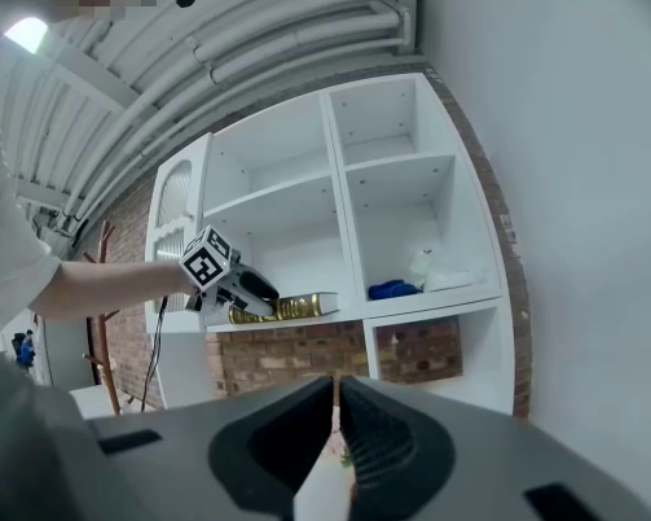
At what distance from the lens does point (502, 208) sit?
0.594 metres

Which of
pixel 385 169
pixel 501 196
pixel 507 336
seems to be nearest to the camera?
pixel 507 336

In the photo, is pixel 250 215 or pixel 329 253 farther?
pixel 329 253

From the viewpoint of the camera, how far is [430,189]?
20.23 inches

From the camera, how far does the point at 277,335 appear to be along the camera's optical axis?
0.717m

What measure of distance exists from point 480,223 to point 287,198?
1.492ft

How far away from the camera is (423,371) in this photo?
1.809ft

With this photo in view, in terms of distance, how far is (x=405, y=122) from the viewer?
603mm

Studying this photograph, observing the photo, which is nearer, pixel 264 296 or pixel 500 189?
pixel 264 296

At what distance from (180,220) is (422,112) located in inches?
31.00

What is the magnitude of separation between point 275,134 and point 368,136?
0.340 meters

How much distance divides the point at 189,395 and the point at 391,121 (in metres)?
1.243

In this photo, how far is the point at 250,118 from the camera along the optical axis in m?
0.549

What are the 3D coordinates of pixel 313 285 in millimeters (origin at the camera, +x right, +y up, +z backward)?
(-39, -83, -640)

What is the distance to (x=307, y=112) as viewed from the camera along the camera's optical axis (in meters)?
0.557

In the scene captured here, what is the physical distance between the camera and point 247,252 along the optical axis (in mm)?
703

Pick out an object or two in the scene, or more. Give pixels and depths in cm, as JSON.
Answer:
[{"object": "book", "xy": [291, 307], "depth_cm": 36.9}, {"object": "shelf", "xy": [303, 351], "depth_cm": 67.9}]

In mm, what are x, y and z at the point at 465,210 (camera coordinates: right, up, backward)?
(313, 118, -380)
